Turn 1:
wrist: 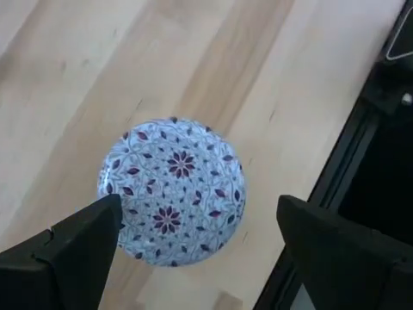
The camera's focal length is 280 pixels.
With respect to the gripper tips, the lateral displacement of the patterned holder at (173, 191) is 11 millimeters left.
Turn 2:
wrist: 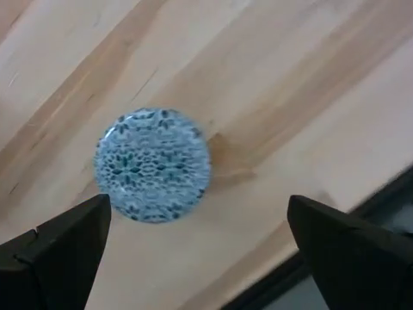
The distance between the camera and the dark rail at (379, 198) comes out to 186 millimeters.
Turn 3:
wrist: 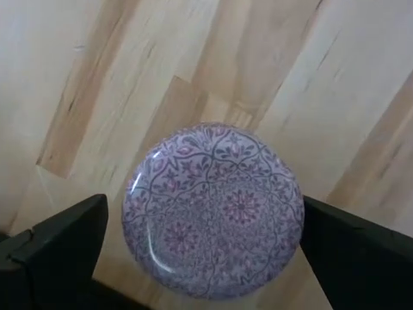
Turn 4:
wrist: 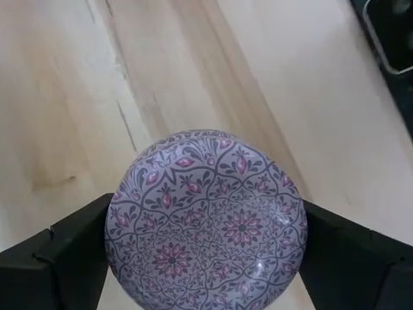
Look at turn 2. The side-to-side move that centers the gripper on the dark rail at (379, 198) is 127 millimeters right.
